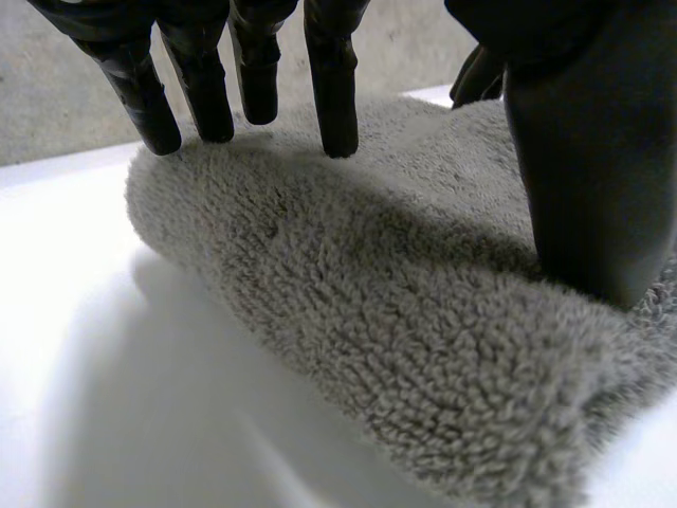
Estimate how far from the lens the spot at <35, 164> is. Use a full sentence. Along the camera's viewing axis, the spot at <35, 164> is 20.7 inches out.
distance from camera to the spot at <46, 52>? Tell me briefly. The spot at <46, 52> sits 20.2 inches from the camera.
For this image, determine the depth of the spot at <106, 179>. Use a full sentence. From the viewpoint of this photo, the spot at <106, 179> is 17.8 inches away.
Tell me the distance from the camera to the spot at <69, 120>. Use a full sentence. In camera coordinates, the spot at <69, 120> has a depth of 21.6 inches.
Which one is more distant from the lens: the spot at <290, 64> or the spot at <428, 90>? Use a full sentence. Checking the spot at <290, 64> against the spot at <428, 90>, the farther from the camera turns out to be the spot at <428, 90>.
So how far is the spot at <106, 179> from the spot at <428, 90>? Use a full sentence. The spot at <106, 179> and the spot at <428, 90> are 25.3 inches apart.
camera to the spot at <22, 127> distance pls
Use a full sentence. In this image, the depth of the spot at <22, 127> is roughly 20.7 inches.
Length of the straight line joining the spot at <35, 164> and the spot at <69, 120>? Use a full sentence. The straight-line distance between the spot at <35, 164> and the spot at <69, 120> is 2.9 inches.
